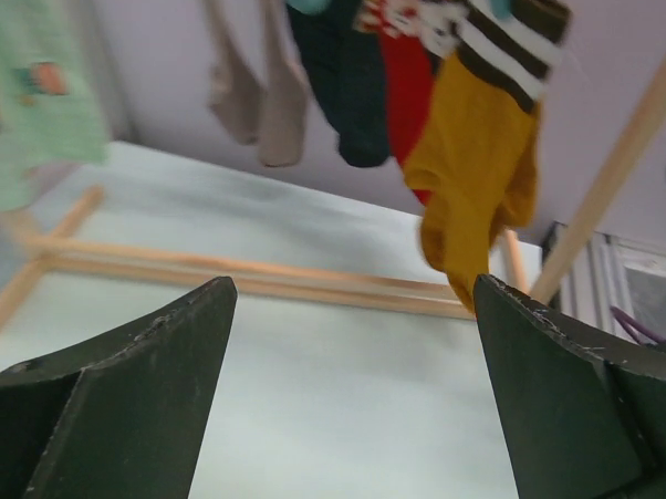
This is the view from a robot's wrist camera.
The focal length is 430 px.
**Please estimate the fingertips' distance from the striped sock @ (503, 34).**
176 mm

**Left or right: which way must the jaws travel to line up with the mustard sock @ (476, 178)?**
right

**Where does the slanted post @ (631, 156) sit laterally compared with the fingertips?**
right by 220 mm

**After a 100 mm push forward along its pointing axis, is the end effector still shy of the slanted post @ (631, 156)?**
yes

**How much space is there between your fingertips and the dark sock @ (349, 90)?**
354 mm

